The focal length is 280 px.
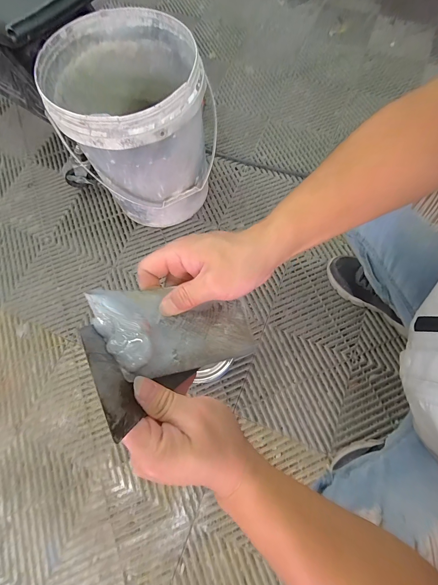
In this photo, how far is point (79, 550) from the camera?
0.517 m

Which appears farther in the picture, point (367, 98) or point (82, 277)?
point (367, 98)

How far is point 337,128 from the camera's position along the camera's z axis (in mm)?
820

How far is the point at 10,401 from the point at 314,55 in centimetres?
130.1

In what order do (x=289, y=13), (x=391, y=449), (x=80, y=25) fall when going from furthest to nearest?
(x=289, y=13)
(x=80, y=25)
(x=391, y=449)

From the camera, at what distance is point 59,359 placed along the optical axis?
0.641m

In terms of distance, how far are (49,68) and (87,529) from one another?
85.1 centimetres

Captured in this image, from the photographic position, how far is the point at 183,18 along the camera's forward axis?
3.523 ft

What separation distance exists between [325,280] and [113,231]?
21.76 inches

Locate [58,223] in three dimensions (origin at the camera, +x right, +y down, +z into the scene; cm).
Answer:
(-42.3, -18.2, 76.0)

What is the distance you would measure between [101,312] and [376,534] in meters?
0.272

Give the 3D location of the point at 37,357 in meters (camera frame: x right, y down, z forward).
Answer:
(-0.403, 0.146, 0.644)

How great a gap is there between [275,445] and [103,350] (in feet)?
1.620

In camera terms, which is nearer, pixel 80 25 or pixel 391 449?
pixel 391 449

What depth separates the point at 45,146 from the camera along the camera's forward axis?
0.845 m

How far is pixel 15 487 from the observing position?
1.836 ft

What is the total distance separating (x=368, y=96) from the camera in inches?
33.98

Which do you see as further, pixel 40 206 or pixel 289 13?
pixel 289 13

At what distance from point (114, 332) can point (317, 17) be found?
1349mm

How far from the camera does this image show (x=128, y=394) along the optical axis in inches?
7.85

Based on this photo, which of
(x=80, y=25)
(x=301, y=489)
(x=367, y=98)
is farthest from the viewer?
(x=367, y=98)

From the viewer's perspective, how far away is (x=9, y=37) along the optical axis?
52.8 cm

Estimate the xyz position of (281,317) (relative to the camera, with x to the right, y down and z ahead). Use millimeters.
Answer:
(145, 58, 646)
